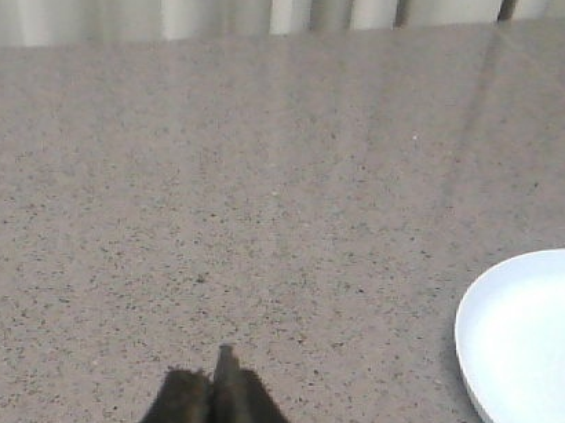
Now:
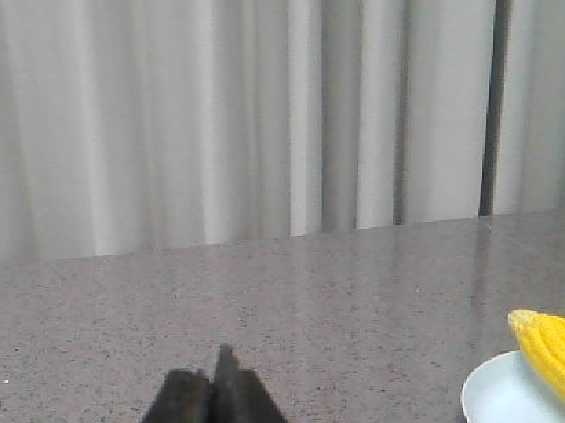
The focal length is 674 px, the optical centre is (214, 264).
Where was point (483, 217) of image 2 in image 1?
[501, 22]
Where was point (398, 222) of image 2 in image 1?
[401, 23]
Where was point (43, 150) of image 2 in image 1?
out of view
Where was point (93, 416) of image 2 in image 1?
[12, 308]
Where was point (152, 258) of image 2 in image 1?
[96, 57]
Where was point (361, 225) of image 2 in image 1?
[357, 23]
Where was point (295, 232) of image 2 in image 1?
[276, 27]
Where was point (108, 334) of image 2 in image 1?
[36, 177]
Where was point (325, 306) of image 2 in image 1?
[303, 153]
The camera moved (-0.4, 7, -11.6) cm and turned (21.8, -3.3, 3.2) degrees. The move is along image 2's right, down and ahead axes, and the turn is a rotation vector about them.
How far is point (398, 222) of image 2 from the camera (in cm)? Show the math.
Match in image 1: (401, 23)
Lens distortion: small
With the camera's turn undone = (401, 23) rotated by (-21.8, 3.3, -3.2) degrees = (425, 277)
Shift in y = 277 - 222 = 55 px
Pixels from centre = 277 - 264 = 13 px
Depth = (focal length * move down - pixels from centre * move ahead) / shift = (674 * 7 - 13 * (-11.6)) / 55 = (4718 - (-150.8)) / 55 = 4868.8 / 55 = 88.5 cm
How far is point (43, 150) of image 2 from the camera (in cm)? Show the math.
Match in image 1: out of view, so can't triangulate
Depth by eye: about 77.4 cm
